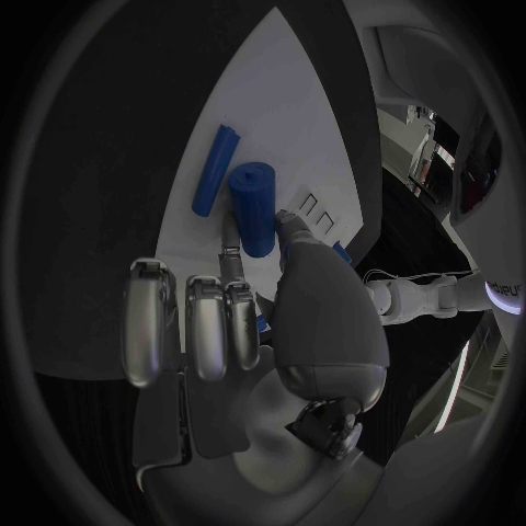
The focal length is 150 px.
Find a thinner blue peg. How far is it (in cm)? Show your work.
Position in the image: (214, 170)
Edge pixels: (196, 213), (231, 128)
Size in the image = √((231 - 196)² + (213 - 128)²) = 92 px
Actual size ≈ 4.9 cm
Distance from the camera = focal length · actual size / size in the image = 150 · 4.9 / 92 = 8.0 cm
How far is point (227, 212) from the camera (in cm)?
12.4
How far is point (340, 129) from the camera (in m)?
0.123
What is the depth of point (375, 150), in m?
0.175
